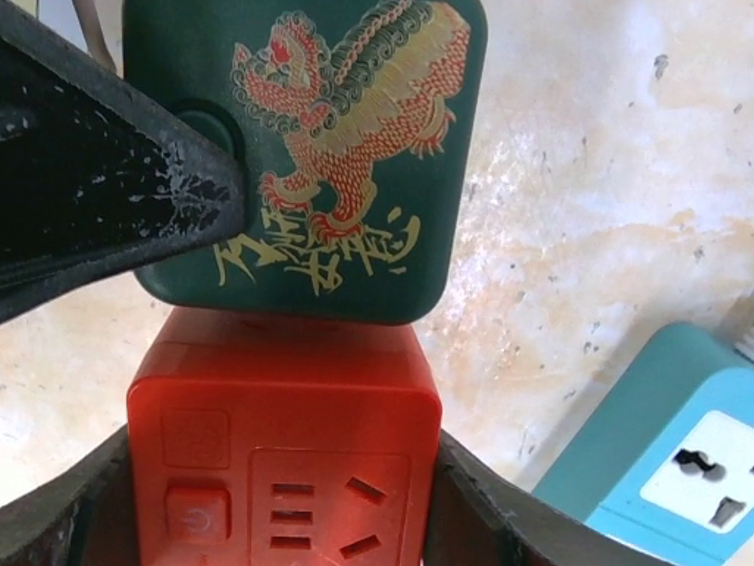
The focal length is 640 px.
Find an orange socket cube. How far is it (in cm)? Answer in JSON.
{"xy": [284, 410], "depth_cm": 11.6}
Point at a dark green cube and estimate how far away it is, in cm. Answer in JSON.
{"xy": [324, 80], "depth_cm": 9.6}
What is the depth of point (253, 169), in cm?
10.2
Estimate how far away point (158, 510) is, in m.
0.123
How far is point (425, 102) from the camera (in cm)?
9.7
